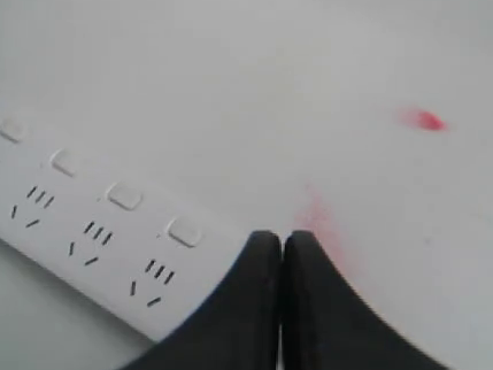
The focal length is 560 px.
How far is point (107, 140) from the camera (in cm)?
35.7
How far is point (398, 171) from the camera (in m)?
0.336
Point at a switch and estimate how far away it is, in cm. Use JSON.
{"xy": [121, 194], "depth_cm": 31.0}
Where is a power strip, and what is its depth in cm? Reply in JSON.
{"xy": [141, 252], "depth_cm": 29.4}
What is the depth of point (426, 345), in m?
0.298
